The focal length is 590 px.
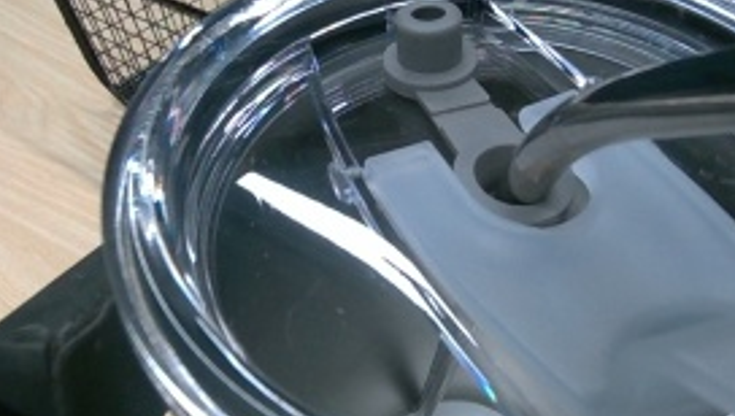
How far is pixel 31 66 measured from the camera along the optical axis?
42.1 cm

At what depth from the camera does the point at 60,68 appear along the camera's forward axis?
41.6 centimetres

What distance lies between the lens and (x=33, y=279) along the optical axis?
0.302 metres

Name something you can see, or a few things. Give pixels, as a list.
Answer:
- clear lid (306,260)

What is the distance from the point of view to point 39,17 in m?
0.463

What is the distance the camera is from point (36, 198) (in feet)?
1.110

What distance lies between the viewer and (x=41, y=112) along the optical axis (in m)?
0.387

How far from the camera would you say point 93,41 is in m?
0.374

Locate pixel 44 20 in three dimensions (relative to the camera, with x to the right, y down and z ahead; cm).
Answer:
(-23.8, -14.0, 45.9)

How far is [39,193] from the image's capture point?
341 mm
